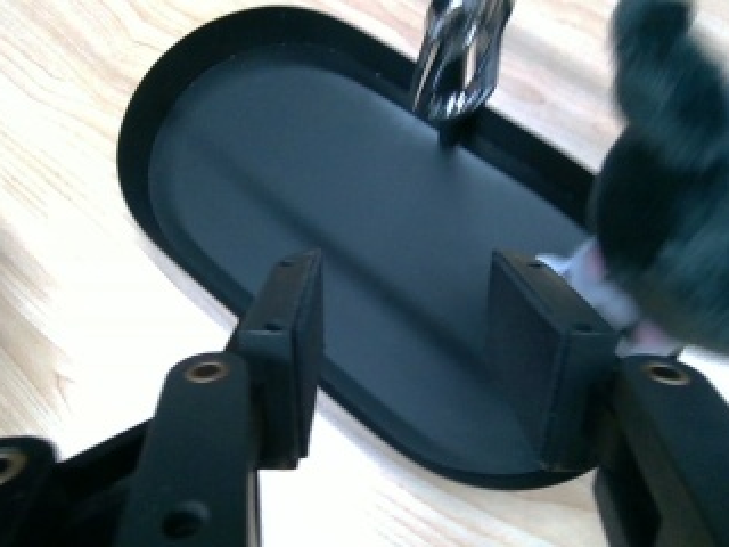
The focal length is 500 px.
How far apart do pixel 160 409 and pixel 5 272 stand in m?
0.290

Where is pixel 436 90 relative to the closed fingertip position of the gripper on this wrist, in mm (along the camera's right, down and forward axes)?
(21, -83, 93)

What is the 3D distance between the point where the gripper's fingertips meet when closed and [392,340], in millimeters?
138

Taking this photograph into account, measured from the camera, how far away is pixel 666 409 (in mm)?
62

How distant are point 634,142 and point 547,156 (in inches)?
5.04

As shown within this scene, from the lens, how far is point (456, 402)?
0.779 ft

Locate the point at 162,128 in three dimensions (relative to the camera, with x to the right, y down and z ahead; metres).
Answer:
(-0.119, -0.086, 0.293)

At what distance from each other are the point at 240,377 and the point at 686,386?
0.061m

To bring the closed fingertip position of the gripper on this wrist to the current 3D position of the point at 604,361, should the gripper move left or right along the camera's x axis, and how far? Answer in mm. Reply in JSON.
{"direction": "right", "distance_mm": 27}

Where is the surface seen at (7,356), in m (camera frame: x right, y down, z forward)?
(-0.199, 0.046, 0.274)

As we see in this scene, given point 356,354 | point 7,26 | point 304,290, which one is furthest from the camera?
point 7,26

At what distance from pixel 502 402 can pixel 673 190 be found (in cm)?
13.9

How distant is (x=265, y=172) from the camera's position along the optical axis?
27.8cm

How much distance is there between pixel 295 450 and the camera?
0.078m

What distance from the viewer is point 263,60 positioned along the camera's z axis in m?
0.293

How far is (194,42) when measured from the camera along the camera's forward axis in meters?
0.273

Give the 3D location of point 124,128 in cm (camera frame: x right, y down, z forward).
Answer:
(-13.0, -7.8, 26.7)

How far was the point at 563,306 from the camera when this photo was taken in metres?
0.080

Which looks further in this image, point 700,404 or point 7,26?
point 7,26

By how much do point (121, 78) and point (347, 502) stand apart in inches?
11.06

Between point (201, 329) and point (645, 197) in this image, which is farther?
point (201, 329)

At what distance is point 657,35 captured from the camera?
10.8cm

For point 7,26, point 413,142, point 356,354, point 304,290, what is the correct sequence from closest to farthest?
point 304,290 → point 356,354 → point 413,142 → point 7,26

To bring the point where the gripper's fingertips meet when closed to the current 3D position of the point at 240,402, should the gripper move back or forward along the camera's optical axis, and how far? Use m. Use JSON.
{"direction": "back", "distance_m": 0.048}

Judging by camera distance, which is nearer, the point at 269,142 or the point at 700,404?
the point at 700,404

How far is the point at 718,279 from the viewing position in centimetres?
12.1

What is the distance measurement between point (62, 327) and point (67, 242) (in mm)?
49
